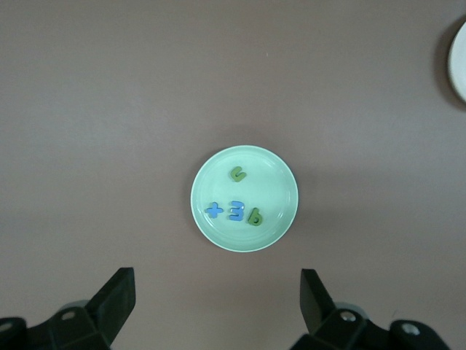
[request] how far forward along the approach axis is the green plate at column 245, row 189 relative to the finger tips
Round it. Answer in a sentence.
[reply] In the gripper's forward direction, the gap from the tips to the green plate at column 245, row 189 measures 38 centimetres.
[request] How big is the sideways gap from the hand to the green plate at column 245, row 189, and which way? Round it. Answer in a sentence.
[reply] Laterally, the green plate at column 245, row 189 lies away from the gripper tips by 3 centimetres right.
